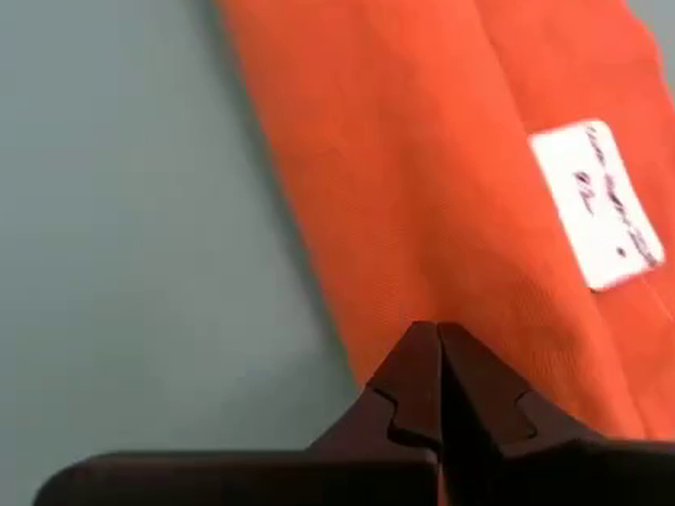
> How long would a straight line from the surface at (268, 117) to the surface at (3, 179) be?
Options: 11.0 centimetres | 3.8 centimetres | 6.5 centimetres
6.5 centimetres
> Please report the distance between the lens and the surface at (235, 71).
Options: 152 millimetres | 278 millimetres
152 millimetres
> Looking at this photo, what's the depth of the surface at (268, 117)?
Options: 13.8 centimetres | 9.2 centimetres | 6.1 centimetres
13.8 centimetres
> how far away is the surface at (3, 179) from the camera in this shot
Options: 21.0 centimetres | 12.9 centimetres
12.9 centimetres
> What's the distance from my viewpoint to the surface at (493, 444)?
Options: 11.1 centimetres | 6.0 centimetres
6.0 centimetres
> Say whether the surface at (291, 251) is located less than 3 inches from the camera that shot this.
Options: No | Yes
No
